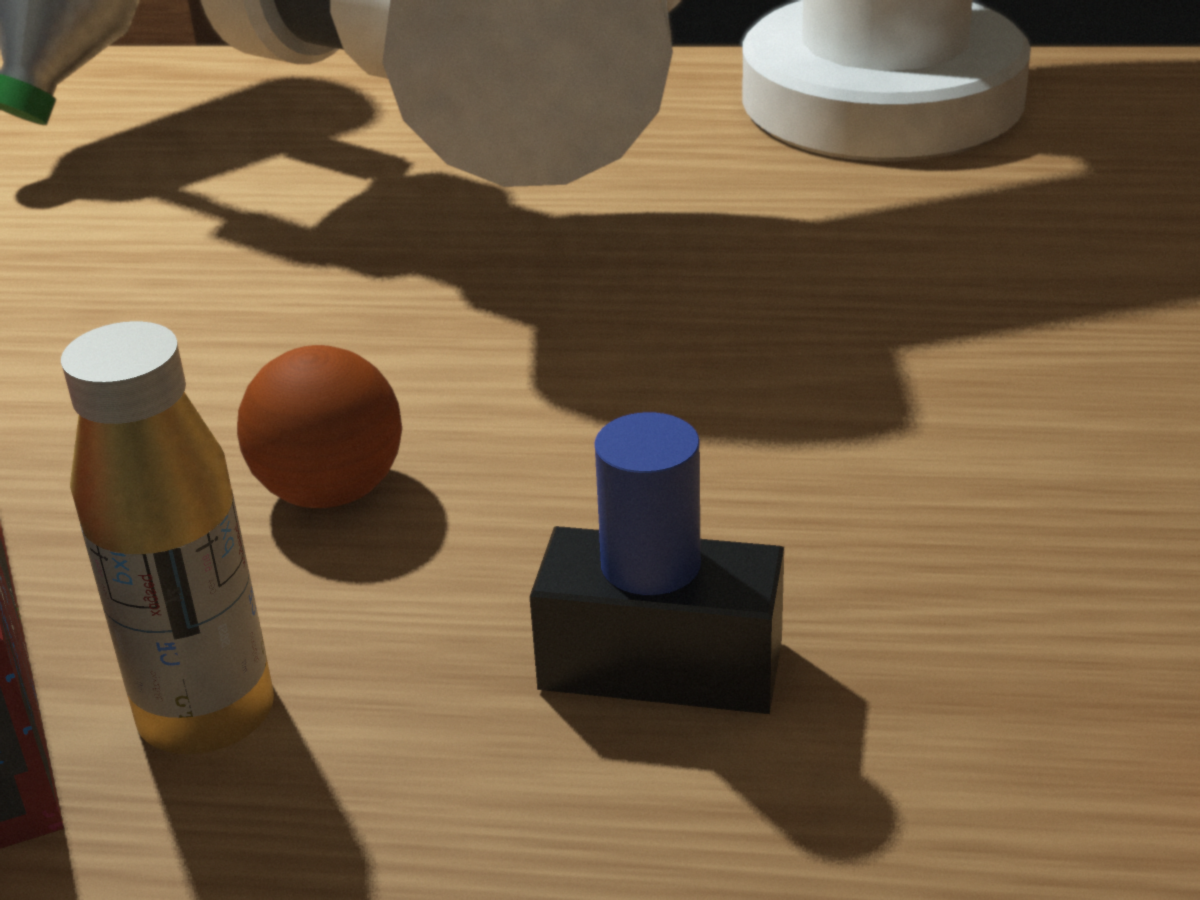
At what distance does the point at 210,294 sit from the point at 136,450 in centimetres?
29.4

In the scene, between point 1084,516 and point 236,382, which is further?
point 236,382

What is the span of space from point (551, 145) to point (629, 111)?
33 millimetres

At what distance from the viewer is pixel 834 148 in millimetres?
806

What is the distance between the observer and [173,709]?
49.1 cm

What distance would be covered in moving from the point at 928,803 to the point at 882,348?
0.241 m

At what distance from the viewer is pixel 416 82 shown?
63.5 cm

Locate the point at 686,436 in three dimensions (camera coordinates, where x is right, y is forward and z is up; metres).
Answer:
(0.024, 0.479, 0.004)

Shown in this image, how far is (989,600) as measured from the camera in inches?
21.40

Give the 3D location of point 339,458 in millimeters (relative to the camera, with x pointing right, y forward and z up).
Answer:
(-87, 566, -3)

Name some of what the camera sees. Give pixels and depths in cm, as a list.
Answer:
- block (660,634): 49.4 cm
- bottle (164,542): 45.7 cm

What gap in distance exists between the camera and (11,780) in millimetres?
463

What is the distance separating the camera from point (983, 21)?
33.56 inches

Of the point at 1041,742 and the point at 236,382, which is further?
the point at 236,382

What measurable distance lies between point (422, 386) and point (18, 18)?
0.948 ft

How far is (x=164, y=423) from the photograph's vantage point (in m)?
0.448

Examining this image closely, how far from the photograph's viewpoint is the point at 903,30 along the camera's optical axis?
0.796m
